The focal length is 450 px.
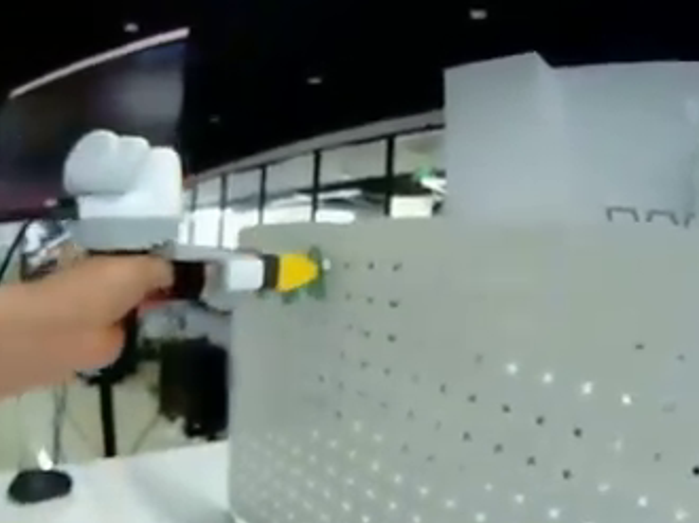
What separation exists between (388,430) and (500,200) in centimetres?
260.1

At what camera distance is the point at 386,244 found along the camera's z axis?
34.0 cm

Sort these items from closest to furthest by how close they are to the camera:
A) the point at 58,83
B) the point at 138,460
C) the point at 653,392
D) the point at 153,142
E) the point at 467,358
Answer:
the point at 653,392 → the point at 467,358 → the point at 138,460 → the point at 153,142 → the point at 58,83

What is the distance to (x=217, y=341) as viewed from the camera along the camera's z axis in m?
2.651

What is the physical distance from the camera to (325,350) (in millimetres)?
384

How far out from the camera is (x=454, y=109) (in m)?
2.951

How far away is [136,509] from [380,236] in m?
0.466

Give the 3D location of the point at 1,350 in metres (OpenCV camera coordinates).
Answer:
(-0.198, 0.044, 0.197)

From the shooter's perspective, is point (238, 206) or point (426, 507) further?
point (238, 206)

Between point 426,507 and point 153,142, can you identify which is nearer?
point 426,507

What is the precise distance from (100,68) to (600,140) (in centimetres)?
262.3

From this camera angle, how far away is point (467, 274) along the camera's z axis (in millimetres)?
286

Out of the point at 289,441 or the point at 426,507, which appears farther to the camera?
the point at 289,441

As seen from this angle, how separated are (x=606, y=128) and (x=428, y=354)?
271.8 cm

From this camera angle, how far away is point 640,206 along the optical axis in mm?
2201

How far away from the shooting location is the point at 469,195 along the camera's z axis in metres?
2.837

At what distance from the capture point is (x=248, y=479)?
46.6 cm

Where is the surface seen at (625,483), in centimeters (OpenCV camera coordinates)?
(15.7, 10.9, 18.9)

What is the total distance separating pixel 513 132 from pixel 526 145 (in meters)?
0.121

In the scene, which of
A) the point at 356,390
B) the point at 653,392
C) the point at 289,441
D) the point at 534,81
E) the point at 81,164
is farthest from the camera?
the point at 534,81

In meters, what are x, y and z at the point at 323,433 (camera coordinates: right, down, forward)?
(-0.021, 0.152, 0.378)

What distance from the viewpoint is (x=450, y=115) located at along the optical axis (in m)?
2.978

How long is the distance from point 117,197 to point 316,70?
11.307 ft
